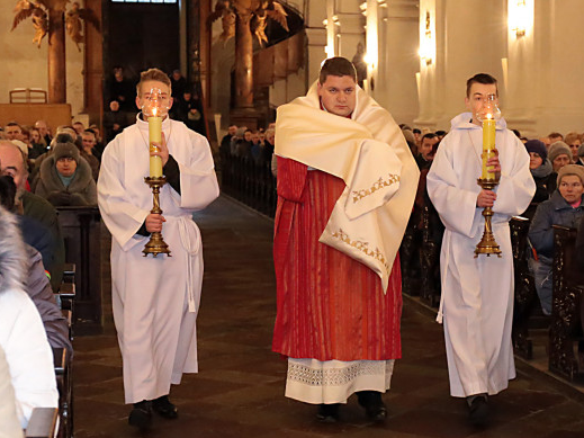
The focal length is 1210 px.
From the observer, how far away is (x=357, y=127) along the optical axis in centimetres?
595

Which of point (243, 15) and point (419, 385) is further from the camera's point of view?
point (243, 15)

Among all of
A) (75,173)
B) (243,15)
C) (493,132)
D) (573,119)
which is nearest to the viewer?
(493,132)

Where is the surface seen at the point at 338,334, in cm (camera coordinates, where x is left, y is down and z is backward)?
(-23, 57, -596)

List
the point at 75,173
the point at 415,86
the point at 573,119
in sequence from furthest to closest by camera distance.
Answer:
the point at 415,86, the point at 573,119, the point at 75,173

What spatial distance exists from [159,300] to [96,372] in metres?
1.59

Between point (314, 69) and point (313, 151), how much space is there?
75.3 feet

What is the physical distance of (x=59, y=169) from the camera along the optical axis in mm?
9468

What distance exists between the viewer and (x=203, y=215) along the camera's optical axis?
1939cm

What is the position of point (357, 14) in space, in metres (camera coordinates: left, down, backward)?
(-1.33, -4.17, -24.66)

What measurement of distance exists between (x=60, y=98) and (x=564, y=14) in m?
17.5

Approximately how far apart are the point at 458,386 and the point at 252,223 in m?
11.6

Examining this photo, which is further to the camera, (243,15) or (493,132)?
(243,15)

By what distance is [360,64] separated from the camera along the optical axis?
23124mm

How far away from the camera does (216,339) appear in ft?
28.1

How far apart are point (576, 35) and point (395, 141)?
7.82 metres

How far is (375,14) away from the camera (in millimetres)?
21626

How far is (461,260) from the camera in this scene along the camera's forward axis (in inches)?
243

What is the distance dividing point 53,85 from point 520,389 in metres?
23.0

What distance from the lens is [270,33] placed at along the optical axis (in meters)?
31.2

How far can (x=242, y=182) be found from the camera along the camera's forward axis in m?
22.0

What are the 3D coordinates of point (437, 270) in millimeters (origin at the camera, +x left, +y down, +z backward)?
(-1177, 419, -9755)

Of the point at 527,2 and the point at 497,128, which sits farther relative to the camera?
the point at 527,2
